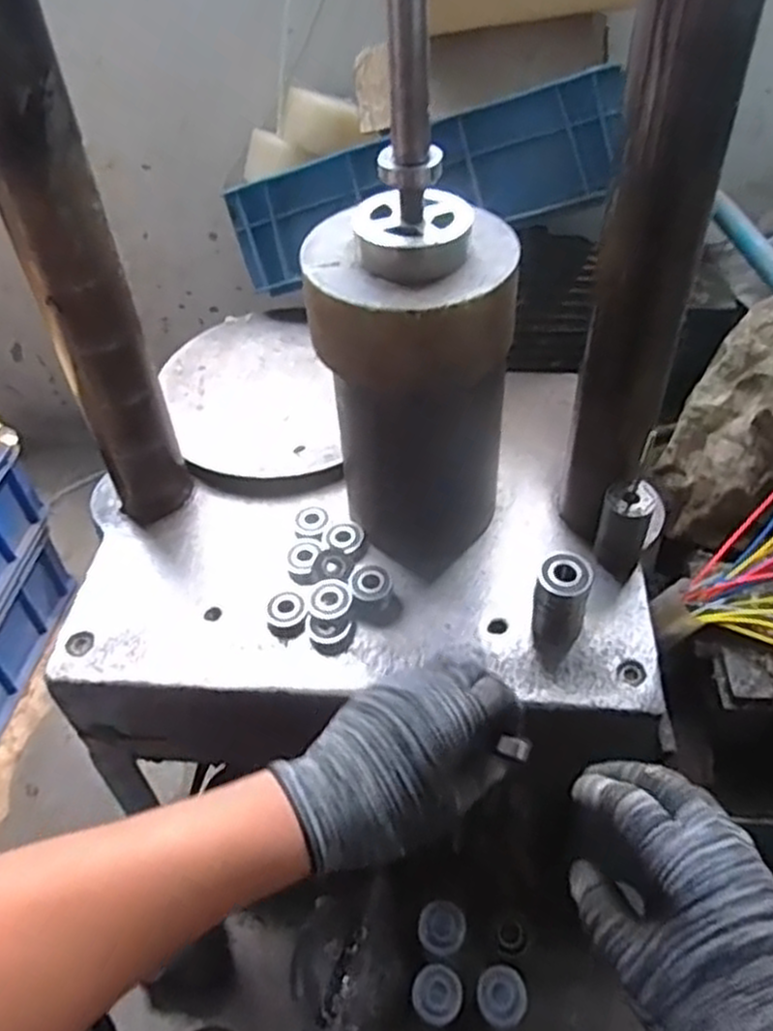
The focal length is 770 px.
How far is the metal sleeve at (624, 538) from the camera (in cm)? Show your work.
Edges: (650, 486), (598, 564)
Physical size ≈ 7.6 cm
Size in the image = √((650 - 598)² + (564 - 486)²) = 94 px
Depth = focal length · physical size / size in the image = 770 · 7.6 / 94 = 62.3 cm
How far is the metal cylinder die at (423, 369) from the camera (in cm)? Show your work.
Edges: (471, 205), (471, 545)
Physical size ≈ 26.1 cm
Size in the image = 545 - 205 = 340 px
Depth = focal length · physical size / size in the image = 770 · 26.1 / 340 = 59.1 cm
